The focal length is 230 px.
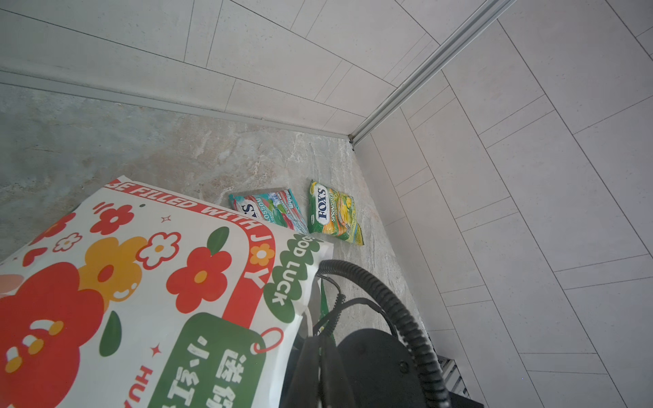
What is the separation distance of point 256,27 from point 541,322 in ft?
2.713

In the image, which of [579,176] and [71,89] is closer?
[71,89]

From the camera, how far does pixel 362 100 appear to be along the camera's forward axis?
0.687 meters

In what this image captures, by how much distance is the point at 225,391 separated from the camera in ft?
0.286

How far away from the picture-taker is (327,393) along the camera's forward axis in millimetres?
61

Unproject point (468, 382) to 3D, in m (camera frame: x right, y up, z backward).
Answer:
(0.431, -0.434, -0.639)

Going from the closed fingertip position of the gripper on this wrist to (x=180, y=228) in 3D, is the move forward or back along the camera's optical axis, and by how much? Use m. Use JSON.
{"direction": "forward", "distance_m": 0.047}

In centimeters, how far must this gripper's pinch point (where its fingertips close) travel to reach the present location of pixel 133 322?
8.6

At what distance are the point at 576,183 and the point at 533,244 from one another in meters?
0.139

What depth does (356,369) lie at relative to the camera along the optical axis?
0.152m

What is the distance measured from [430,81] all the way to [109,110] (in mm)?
734

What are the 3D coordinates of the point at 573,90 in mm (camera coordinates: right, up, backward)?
(507, 234, -450)

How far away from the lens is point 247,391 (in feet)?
0.285

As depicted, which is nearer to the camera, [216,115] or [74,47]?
[74,47]

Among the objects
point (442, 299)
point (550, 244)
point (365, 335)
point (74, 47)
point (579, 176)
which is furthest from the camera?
point (442, 299)

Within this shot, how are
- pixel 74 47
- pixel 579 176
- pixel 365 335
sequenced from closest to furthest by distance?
pixel 365 335, pixel 74 47, pixel 579 176

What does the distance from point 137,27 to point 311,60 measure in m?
0.306

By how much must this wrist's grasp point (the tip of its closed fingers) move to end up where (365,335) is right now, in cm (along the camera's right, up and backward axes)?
(3.6, -2.9, -6.9)

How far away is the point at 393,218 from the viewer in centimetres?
76.5

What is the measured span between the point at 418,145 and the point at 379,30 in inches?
12.19

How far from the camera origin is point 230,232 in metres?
0.138

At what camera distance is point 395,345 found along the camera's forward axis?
6.21 inches

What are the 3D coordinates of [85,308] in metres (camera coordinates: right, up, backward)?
(-0.115, -0.042, -0.113)

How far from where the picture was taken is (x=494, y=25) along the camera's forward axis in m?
0.525

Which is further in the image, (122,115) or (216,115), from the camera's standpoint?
(216,115)

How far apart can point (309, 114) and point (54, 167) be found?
1.740 feet

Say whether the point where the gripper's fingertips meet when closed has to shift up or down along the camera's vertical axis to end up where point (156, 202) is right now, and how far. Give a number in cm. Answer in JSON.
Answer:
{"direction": "up", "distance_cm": 6.0}
